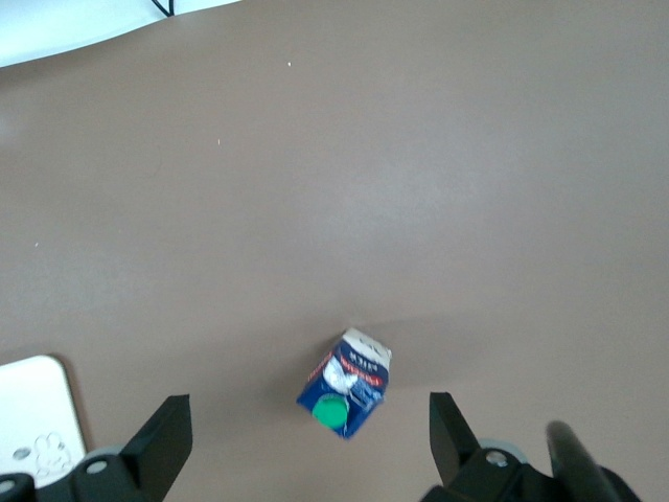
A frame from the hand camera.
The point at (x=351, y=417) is 18.8 centimeters above the table.
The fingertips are 43.5 centimeters off the table.
